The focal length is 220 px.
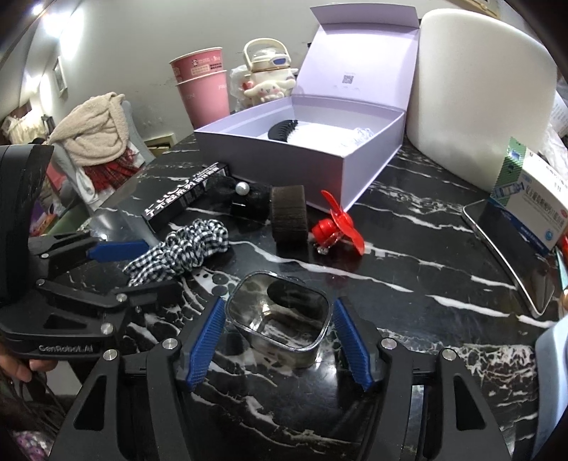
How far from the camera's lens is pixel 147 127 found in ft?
2.91

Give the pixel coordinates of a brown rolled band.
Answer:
(288, 212)

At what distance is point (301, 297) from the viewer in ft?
0.39

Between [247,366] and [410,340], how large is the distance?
10.1cm

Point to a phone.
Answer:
[511,251]

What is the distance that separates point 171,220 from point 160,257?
0.08 meters

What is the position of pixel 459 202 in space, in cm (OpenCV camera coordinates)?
(20.7, -4.6, 18.6)

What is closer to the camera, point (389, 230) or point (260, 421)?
point (260, 421)

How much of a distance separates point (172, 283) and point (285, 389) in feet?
0.33

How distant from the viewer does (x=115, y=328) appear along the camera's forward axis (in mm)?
79

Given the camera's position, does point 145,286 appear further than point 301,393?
Yes

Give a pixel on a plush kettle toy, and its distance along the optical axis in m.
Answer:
(266, 74), 0.328 m

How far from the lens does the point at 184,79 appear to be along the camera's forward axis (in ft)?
0.78

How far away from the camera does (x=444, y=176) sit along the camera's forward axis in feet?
0.73

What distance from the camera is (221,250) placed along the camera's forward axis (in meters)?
0.17

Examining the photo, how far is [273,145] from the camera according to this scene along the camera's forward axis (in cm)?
18.6

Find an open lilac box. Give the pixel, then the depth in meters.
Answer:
(284, 156), 0.186 meters

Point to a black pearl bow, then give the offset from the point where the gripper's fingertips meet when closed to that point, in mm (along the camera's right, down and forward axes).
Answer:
(241, 198), offset (-34, -73, 52)

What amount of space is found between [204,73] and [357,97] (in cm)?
24.4

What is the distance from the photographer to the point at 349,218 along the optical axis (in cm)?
15.0

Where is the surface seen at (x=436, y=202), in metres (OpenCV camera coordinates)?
(0.168, -0.043, 0.190)

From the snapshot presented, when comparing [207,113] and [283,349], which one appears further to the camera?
[207,113]

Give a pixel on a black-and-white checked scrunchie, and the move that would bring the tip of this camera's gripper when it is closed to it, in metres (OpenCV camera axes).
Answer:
[181, 248], offset (-0.076, -0.032, 0.025)
